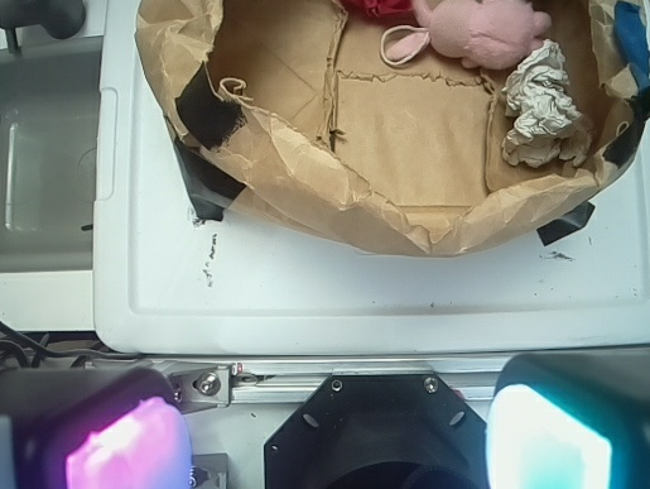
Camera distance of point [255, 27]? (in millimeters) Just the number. 294
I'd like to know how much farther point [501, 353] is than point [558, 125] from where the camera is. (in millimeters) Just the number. 46
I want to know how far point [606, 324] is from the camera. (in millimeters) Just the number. 272
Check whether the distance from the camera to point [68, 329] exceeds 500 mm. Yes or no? no
